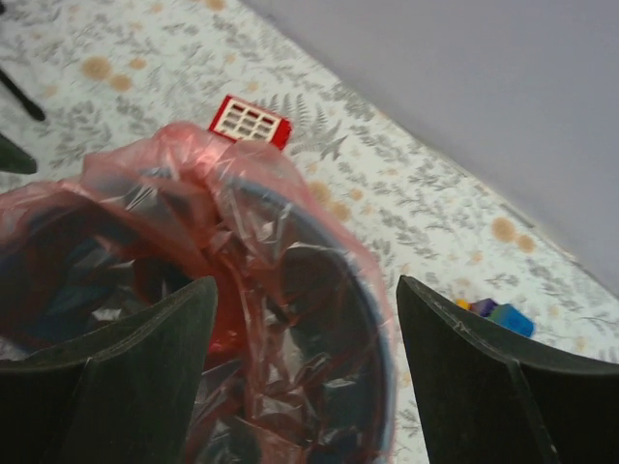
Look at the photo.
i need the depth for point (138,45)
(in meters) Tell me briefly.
From where the picture was taken, point (138,45) is about 0.554 m away.
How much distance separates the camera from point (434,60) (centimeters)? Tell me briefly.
In this image, the depth of point (434,60) is roughly 49.2 cm.
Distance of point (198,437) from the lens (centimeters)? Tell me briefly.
In camera coordinates, point (198,437) has a depth of 25.4 cm.
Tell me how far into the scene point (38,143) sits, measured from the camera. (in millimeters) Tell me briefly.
Point (38,143) sits 489 mm from the camera.
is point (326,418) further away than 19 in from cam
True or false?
false
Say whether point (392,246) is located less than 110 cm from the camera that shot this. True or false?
true
